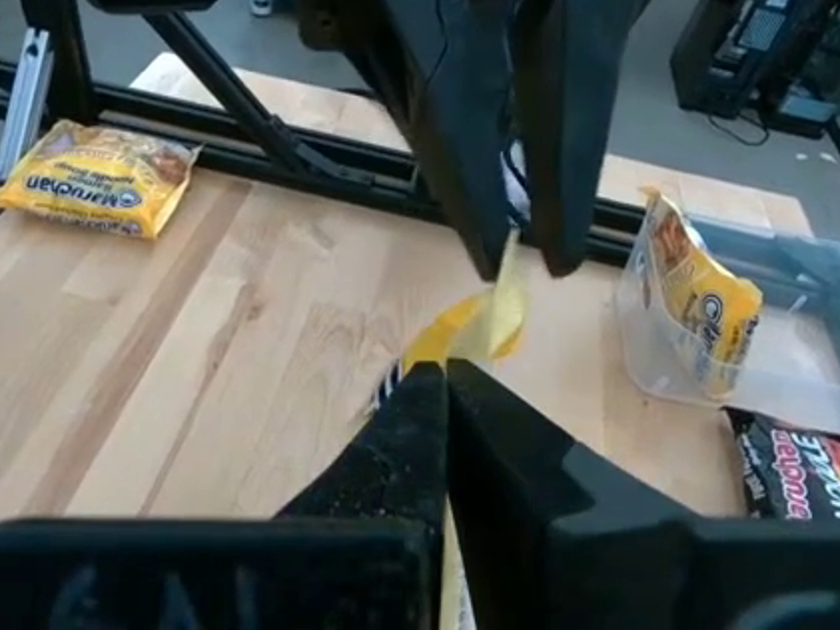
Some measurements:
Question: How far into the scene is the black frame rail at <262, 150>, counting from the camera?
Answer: Maybe 62.1 centimetres.

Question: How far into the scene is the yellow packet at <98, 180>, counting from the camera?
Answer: Maybe 53.4 centimetres.

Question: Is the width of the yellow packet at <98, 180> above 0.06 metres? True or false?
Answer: True.

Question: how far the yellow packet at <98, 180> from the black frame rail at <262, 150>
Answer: The distance is about 15.5 centimetres.

